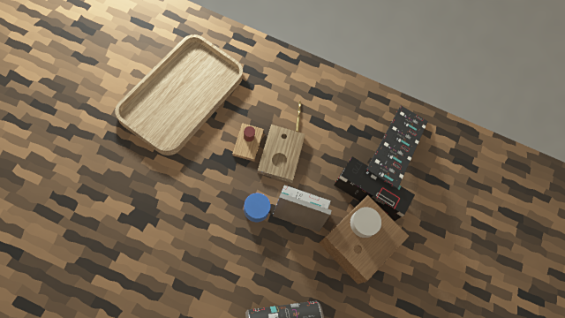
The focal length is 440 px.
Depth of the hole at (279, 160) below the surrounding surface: 0.9 cm
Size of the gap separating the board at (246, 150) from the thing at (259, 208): 7.1 cm
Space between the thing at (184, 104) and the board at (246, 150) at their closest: 6.0 cm
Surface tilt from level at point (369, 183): 0 degrees
